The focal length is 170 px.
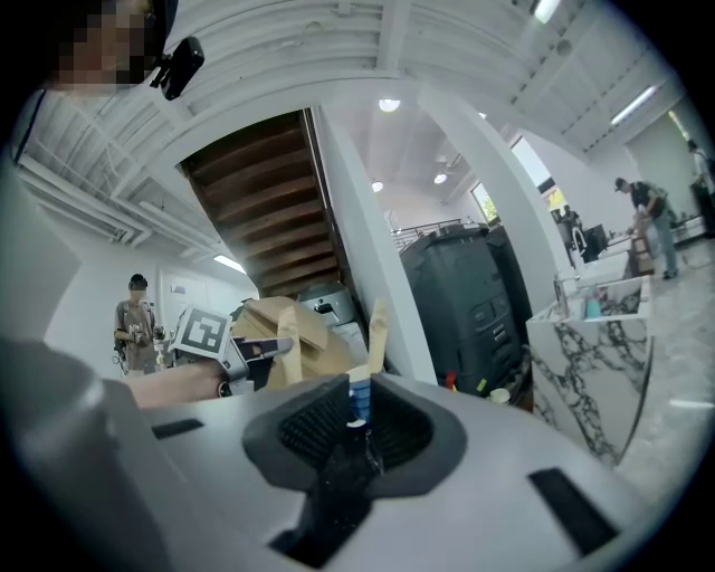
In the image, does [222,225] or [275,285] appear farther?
[275,285]

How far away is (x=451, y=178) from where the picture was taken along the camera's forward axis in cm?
452.3

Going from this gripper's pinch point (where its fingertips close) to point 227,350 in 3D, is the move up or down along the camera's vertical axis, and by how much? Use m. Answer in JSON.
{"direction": "down", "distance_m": 0.029}

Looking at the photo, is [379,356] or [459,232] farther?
[459,232]

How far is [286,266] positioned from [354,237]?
1.258 m

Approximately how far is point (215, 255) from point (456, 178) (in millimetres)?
6720

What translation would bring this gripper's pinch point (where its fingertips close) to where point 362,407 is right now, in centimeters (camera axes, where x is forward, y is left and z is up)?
(12.3, -1.1, -13.2)

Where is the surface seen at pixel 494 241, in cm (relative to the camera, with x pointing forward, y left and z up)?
(96.5, -93.1, 31.8)

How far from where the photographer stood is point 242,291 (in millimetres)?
3384

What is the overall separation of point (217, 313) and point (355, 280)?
2.089 meters

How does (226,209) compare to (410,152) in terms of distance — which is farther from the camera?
(410,152)

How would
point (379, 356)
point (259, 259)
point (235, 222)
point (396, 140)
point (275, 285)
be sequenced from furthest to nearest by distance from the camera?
point (396, 140), point (275, 285), point (259, 259), point (235, 222), point (379, 356)

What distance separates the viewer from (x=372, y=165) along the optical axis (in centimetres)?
415.3

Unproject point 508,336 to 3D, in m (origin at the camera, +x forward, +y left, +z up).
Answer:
(0.760, -0.854, -0.282)

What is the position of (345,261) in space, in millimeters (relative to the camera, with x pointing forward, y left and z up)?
(2552, 214, 394)

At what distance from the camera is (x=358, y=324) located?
1.120m

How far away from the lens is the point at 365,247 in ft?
3.147

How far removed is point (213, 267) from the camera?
2.616 m

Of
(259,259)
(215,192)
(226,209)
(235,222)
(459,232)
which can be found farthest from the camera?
(259,259)

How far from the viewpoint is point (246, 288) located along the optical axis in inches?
138.47

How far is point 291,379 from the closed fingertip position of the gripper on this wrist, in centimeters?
25.0

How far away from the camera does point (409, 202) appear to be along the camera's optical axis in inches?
194.48

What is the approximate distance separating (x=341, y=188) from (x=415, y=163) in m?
4.592

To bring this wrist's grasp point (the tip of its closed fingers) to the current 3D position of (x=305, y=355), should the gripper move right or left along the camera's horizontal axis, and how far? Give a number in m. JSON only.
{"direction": "left", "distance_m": 0.154}

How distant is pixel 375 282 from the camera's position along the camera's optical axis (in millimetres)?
968

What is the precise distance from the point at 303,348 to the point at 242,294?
3755 mm

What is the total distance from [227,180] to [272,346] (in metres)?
1.873
